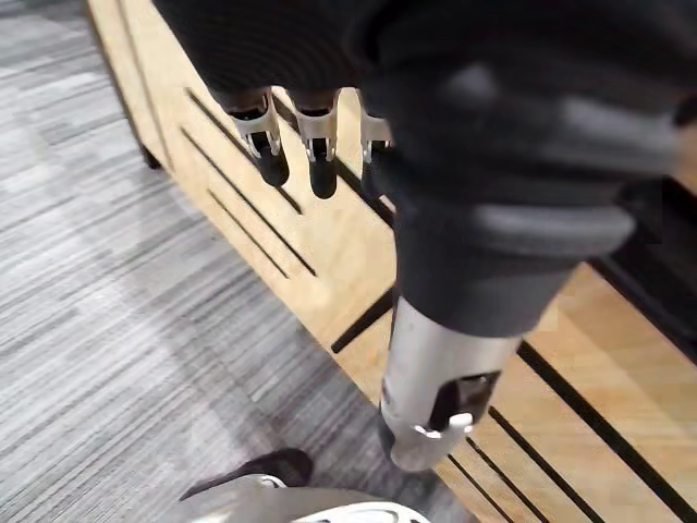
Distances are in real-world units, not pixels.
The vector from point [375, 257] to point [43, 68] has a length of 99 centimeters.
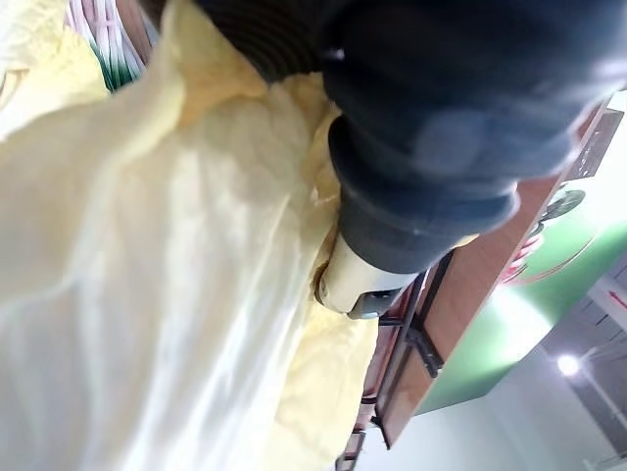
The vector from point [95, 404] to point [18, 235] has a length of 6 centimeters.
